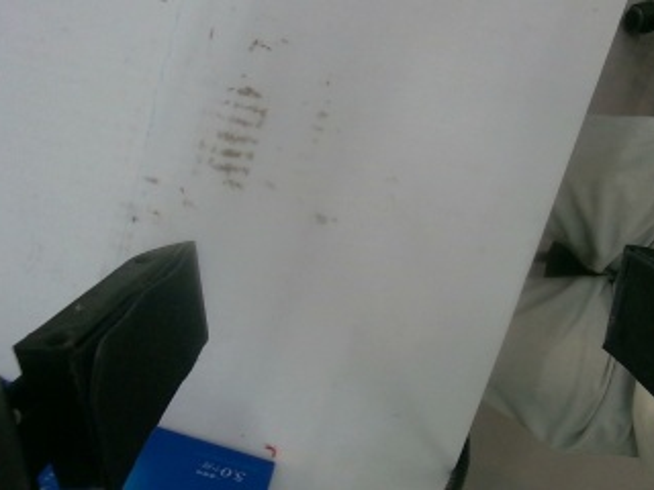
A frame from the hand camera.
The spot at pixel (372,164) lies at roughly 323 millimetres from the camera.
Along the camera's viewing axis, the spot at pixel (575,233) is 485 millimetres out.
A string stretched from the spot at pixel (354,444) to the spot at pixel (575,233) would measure 341 millimetres.
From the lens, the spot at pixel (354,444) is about 348 millimetres away.
